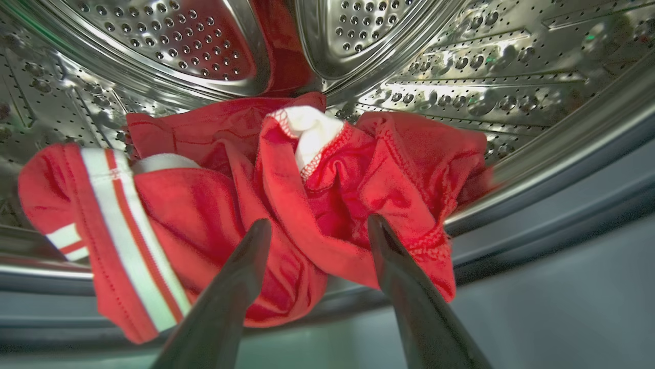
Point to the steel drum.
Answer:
[460,62]

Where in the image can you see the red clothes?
(230, 179)

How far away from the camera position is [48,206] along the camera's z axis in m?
0.103
